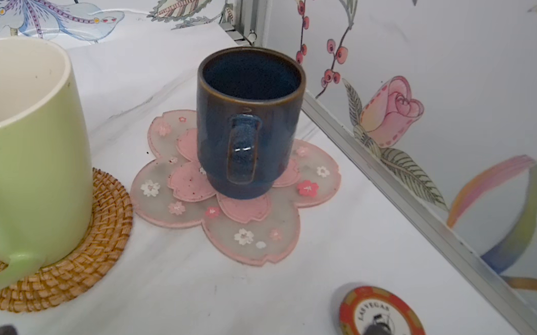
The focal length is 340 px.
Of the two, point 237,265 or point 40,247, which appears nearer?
point 40,247

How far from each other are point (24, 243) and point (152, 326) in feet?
0.26

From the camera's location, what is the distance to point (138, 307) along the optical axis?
0.18m

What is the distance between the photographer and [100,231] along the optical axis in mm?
204

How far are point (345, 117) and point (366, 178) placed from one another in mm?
133

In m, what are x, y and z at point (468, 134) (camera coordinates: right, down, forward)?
(0.139, -0.024, 0.292)

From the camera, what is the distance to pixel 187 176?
25.0 cm

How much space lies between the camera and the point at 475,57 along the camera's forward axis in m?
0.27

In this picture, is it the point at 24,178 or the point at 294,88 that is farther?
the point at 294,88

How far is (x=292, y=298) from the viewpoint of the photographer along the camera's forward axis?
0.671 feet

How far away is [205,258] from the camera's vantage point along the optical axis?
21.1 cm

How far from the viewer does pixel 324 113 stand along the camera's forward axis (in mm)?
420

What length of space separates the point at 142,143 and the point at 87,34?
0.24 meters

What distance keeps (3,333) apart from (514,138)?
29.7 cm

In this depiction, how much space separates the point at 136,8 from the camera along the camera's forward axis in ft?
1.40

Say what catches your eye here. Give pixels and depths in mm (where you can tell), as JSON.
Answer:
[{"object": "pink flower coaster", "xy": [260, 226], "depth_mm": 232}, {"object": "orange poker chip", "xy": [375, 314]}]

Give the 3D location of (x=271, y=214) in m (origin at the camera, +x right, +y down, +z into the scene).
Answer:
(-0.001, 0.029, 0.240)

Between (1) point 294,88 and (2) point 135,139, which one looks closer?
(1) point 294,88
